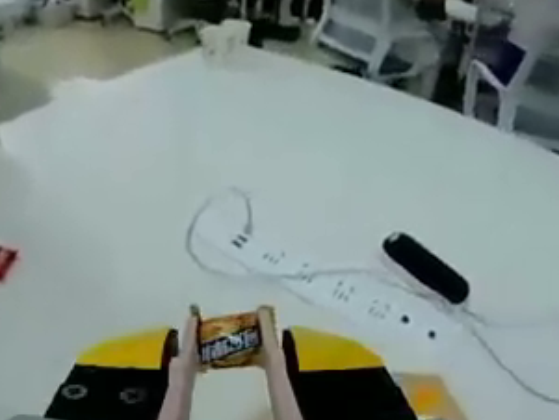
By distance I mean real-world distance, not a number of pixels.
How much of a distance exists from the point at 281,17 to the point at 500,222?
385.4 centimetres

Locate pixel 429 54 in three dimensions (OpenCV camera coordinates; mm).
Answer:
(909, -868, 2067)

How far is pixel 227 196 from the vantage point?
50.2 cm

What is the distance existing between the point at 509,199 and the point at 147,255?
542 millimetres

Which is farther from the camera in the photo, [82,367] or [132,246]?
[132,246]

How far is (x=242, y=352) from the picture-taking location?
0.117 metres

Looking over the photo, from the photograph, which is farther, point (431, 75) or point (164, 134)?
point (431, 75)

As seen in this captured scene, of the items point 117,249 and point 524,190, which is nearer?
point 117,249

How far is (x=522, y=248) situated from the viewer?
478 mm

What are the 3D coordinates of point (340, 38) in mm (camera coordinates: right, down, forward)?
(337, -876, 1889)

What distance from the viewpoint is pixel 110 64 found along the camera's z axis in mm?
2856

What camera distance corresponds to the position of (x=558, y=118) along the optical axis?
50.61 inches

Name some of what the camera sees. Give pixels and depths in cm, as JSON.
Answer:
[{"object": "snack", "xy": [231, 339], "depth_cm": 11.8}, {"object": "container", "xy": [433, 398], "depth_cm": 28.5}]

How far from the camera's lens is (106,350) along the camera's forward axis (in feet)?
0.293

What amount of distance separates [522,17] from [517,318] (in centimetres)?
171.5

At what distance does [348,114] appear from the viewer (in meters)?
0.734

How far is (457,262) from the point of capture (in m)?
0.450

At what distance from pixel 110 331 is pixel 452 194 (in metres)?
0.492
